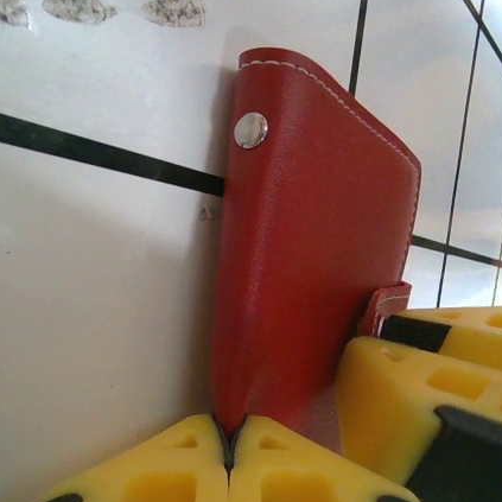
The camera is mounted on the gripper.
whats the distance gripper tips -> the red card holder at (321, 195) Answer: About 0.056 m straight-line.
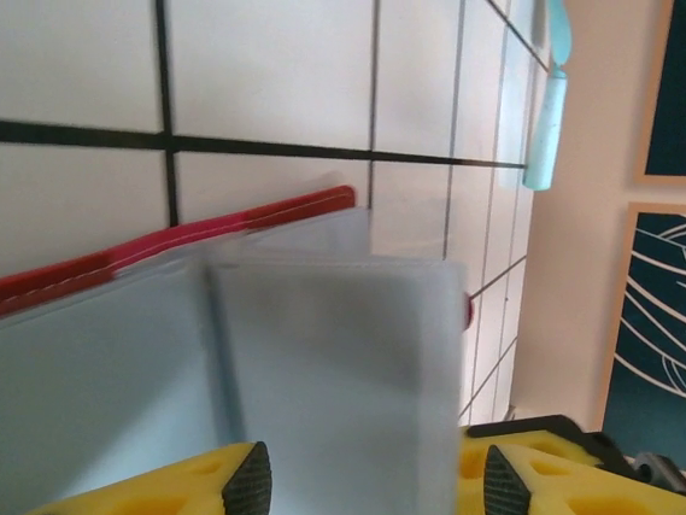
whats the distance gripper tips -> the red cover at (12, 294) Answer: About 0.073 m straight-line.
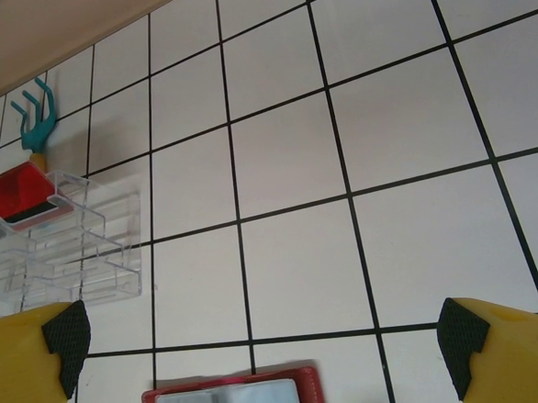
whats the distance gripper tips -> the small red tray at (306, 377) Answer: About 0.199 m straight-line.
